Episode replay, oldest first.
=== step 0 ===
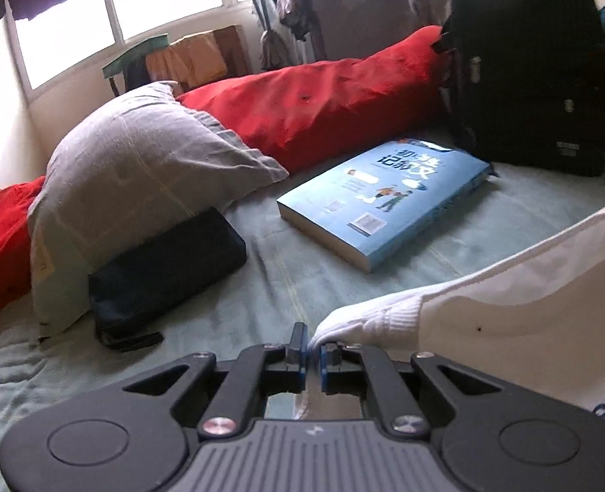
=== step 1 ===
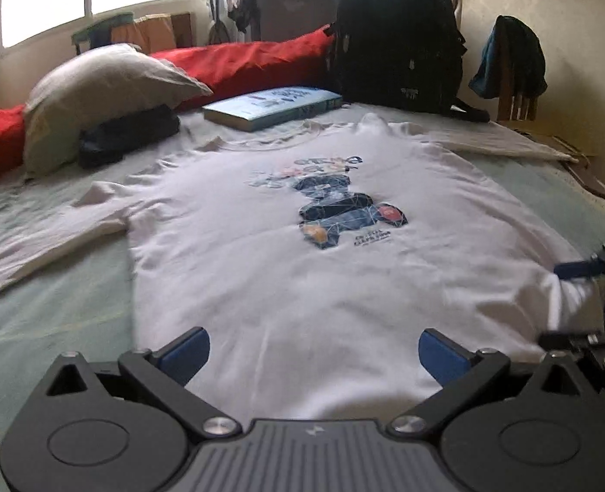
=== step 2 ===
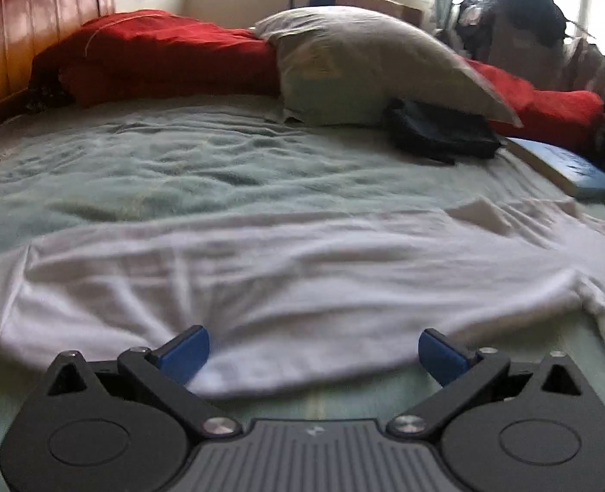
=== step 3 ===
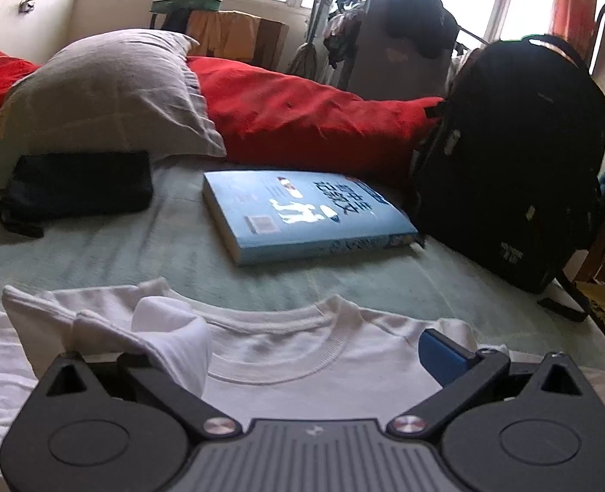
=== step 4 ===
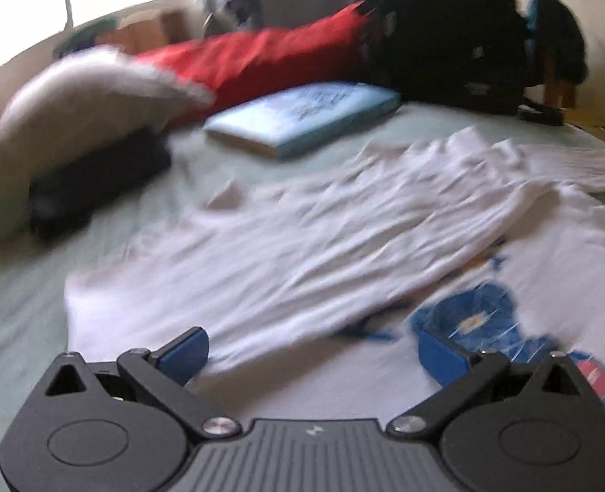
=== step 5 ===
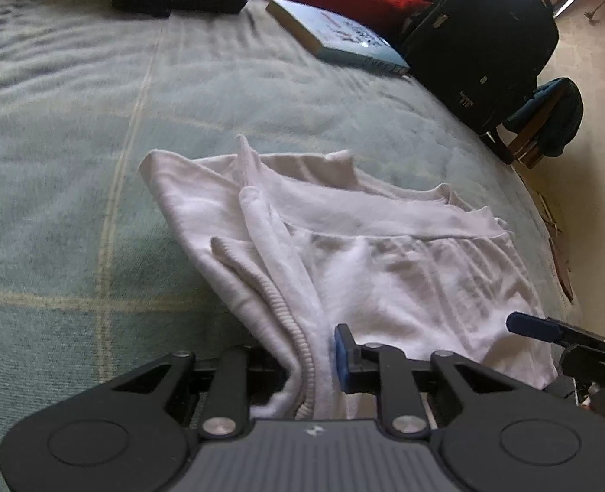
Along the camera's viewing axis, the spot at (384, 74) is 53.2 centimeters out.
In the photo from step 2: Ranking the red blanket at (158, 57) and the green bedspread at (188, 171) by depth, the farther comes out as the red blanket.
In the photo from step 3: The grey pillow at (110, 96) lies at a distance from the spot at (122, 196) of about 16.9 centimeters.
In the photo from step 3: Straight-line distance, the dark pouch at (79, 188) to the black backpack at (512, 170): 61.3 centimeters.
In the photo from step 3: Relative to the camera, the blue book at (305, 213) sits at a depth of 39.8 centimeters.
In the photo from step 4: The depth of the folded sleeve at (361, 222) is 24.0 centimeters.
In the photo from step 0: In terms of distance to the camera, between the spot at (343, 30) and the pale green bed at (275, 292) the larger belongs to the spot at (343, 30).
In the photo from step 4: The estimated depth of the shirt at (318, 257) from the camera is 21.3 centimeters.
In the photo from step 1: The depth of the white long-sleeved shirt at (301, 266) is 24.5 centimeters.
